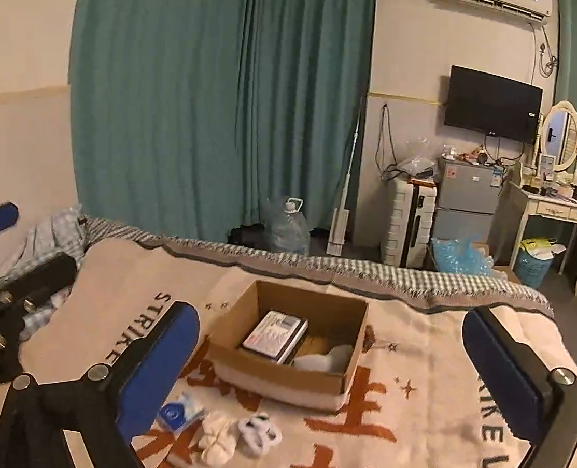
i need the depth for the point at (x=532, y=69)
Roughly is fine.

1563 mm

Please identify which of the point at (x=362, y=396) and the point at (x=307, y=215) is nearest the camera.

the point at (x=362, y=396)

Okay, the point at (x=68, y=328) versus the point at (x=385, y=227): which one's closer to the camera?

the point at (x=68, y=328)

